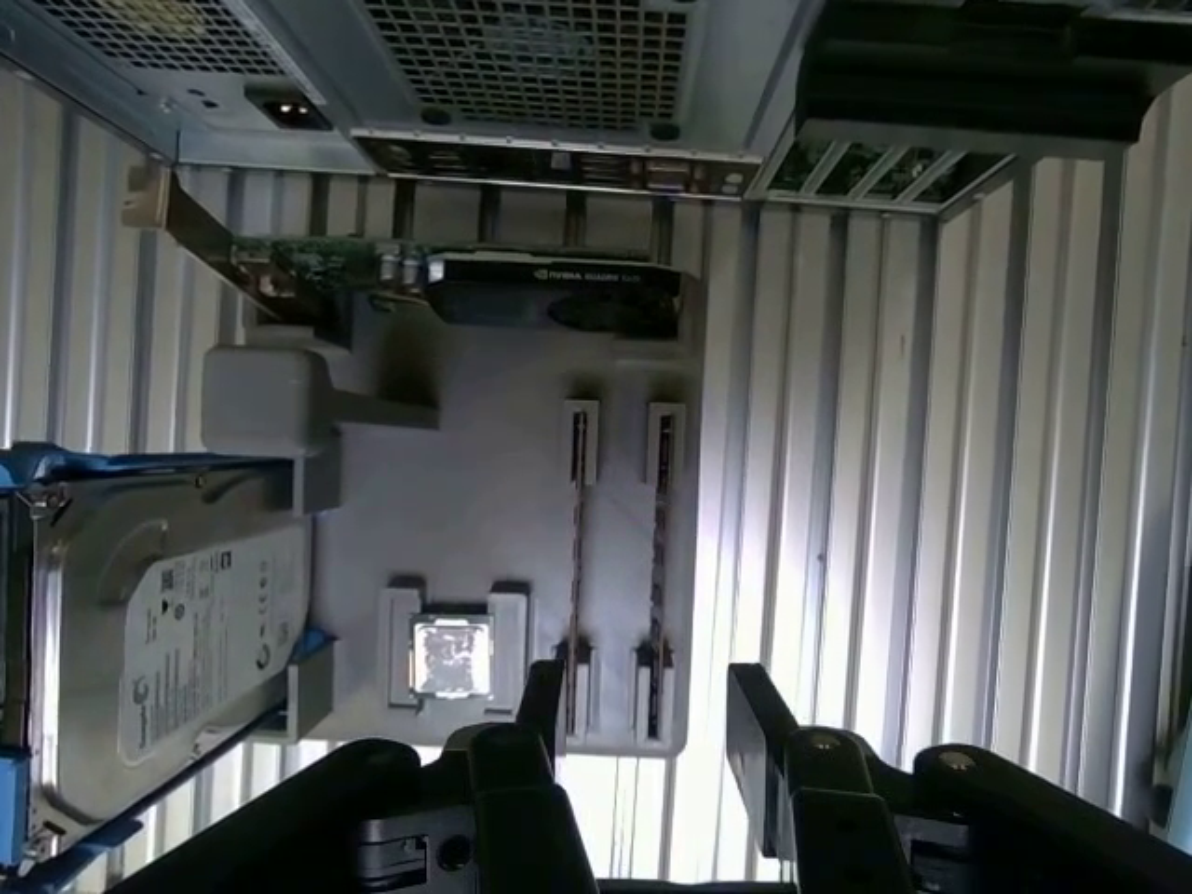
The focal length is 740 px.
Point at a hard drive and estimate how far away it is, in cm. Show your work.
Location: (159, 585)
Edge pixels: (154, 474), (154, 794)
Apparent size = 794 − 474 = 320 px
True size ≈ 10.0 cm
Depth = focal length × true size ÷ apparent size = 740 × 10.0 ÷ 320 = 23.1 cm
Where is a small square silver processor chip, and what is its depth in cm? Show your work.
Location: (453, 643)
Edge pixels: (451, 699), (453, 617)
Apparent size = √((453 − 451)² + (699 − 617)²) = 82 px
True size ≈ 3.6 cm
Depth = focal length × true size ÷ apparent size = 740 × 3.6 ÷ 82 = 32.5 cm
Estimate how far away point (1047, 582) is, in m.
0.329
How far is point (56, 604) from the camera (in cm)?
18.8
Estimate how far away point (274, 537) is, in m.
0.293
